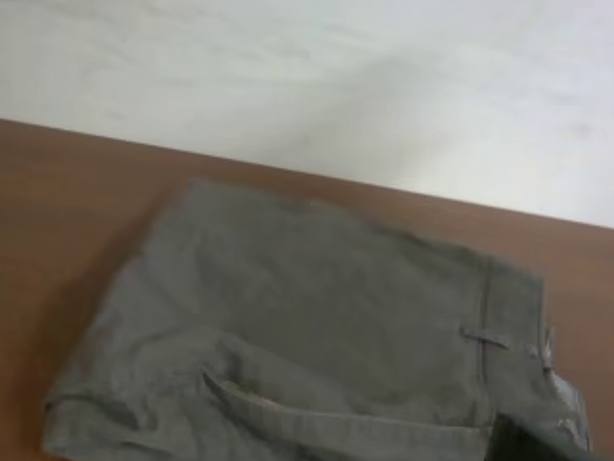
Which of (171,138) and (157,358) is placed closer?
(157,358)

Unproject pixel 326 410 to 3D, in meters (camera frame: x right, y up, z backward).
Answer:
(0.008, -0.093, -0.329)

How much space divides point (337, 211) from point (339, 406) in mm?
246

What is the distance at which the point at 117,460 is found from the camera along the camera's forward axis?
28.0cm

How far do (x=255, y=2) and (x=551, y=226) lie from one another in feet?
1.246

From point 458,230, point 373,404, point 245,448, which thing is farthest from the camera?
point 458,230

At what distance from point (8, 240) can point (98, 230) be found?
6.7cm

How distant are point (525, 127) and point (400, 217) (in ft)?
0.521

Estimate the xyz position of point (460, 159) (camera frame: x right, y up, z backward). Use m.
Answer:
(0.149, 0.072, -0.666)

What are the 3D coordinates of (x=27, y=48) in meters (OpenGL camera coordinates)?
(-0.255, 0.168, -0.533)

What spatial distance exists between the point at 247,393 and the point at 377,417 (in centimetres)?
7.0

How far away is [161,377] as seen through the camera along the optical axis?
1.047 feet

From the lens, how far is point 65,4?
521mm

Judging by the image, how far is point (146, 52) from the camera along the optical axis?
55.5 centimetres

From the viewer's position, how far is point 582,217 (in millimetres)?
725

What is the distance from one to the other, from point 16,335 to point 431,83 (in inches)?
17.68

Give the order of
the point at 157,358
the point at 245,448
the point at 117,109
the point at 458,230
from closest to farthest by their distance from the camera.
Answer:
the point at 245,448
the point at 157,358
the point at 117,109
the point at 458,230

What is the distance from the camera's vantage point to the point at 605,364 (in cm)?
48.9

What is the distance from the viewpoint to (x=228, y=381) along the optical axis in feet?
1.082

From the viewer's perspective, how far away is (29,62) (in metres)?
0.539

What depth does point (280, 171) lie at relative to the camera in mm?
628

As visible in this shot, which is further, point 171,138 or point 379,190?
point 379,190

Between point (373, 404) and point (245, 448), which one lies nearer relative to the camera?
point (245, 448)
